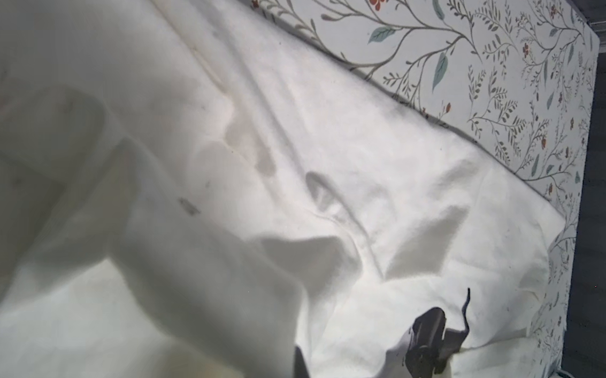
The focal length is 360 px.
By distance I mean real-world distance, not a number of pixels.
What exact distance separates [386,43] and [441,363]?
0.267 metres

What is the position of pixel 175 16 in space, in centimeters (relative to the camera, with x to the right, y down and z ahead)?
(-4.9, -6.2, 13.1)

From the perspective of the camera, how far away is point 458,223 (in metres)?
0.296

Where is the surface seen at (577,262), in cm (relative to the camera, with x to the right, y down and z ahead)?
(47.6, 11.7, 68.1)

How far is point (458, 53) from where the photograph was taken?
30.2 centimetres

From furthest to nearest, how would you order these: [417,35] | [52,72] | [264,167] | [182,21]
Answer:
[417,35]
[264,167]
[182,21]
[52,72]

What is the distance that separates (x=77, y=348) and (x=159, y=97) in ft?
0.293

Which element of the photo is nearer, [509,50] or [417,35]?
[417,35]

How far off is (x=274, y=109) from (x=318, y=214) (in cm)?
5.7

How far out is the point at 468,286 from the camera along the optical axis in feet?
1.200

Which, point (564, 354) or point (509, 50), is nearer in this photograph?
point (509, 50)

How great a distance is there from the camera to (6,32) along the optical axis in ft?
0.319

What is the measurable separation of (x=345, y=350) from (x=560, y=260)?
0.493m

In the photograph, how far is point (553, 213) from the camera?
49.0cm

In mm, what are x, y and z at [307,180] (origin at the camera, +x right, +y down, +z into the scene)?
(2, -5, 190)

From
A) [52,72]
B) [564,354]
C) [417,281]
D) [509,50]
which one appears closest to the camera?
[52,72]

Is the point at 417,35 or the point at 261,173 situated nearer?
the point at 261,173

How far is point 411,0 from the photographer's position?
24.9cm

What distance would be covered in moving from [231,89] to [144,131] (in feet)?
0.132

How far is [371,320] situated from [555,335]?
512mm

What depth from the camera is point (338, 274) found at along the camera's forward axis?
20.1cm

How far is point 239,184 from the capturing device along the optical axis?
0.531ft

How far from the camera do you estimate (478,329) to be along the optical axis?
1.288 ft
